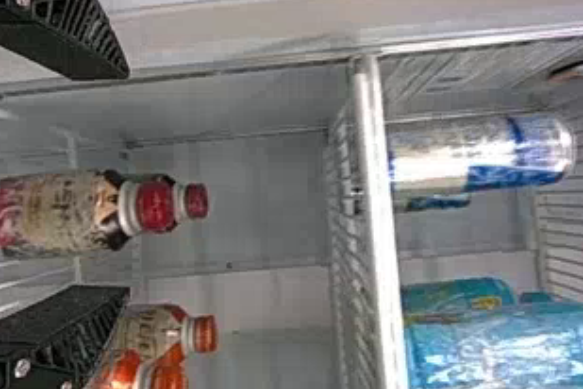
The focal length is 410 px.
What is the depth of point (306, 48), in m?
0.27
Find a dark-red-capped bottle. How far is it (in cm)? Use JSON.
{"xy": [51, 214], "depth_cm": 28.5}
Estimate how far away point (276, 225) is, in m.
0.59
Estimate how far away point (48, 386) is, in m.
0.12
